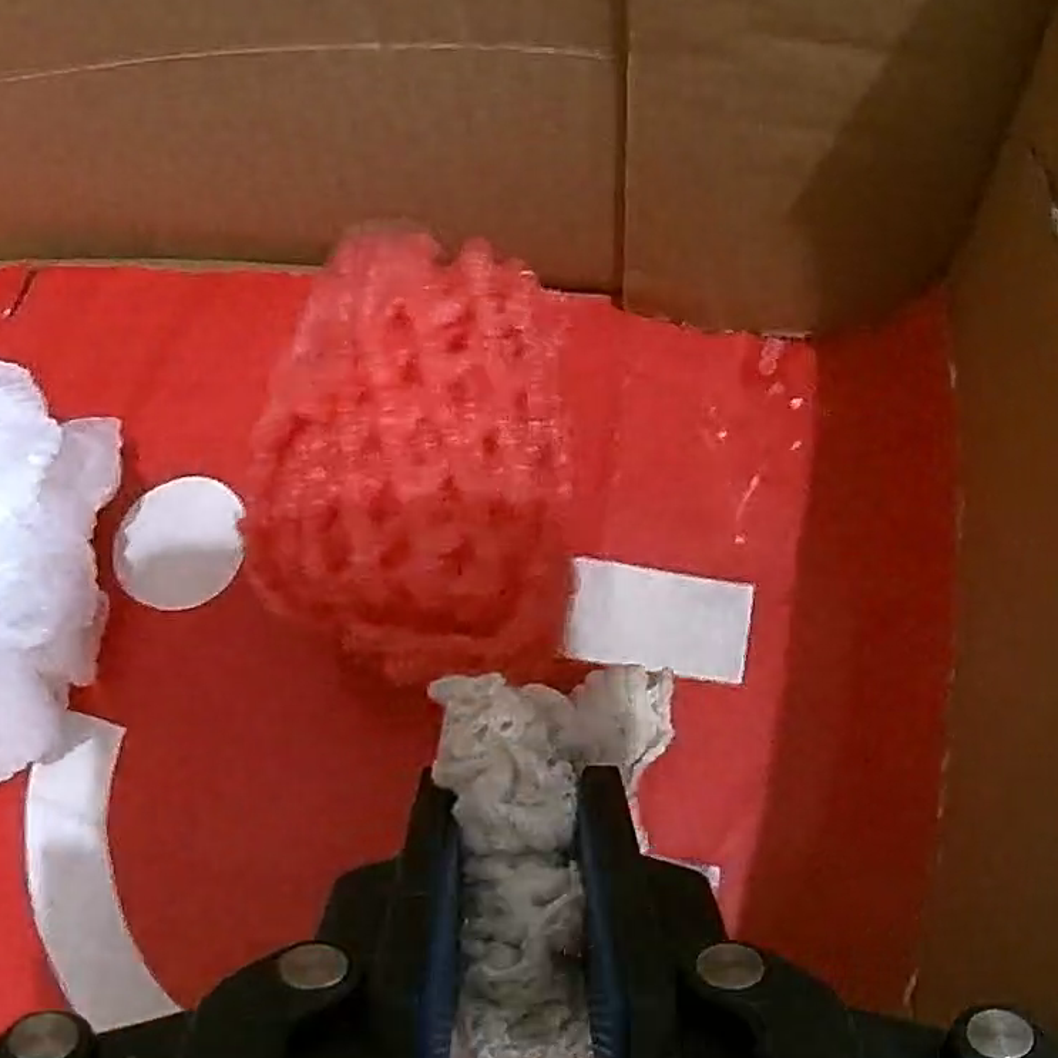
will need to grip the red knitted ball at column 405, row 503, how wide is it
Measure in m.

Around 0.050 m, I'd say.

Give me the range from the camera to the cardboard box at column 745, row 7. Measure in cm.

The camera is 11.9 cm from the cardboard box at column 745, row 7.

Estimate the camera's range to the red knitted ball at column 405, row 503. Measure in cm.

Around 13.2 cm.

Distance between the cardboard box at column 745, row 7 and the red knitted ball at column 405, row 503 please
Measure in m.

Approximately 0.099 m.

